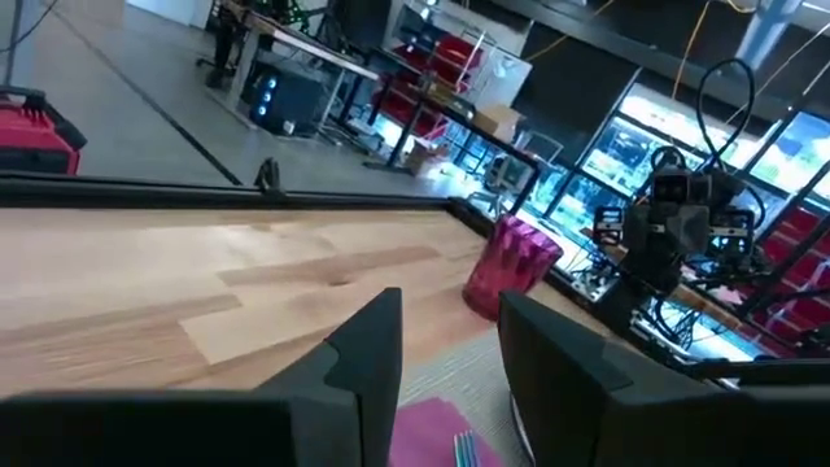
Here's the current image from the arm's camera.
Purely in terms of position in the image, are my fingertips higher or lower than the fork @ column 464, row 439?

In the image, the fingertips appear higher than the fork @ column 464, row 439.

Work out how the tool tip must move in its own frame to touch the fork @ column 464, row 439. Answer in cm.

Shift 2.4 cm to the right, 19.5 cm down and 14.9 cm forward.

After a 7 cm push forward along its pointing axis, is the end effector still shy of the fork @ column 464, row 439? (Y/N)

Y

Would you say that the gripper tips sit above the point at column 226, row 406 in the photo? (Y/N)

Y.

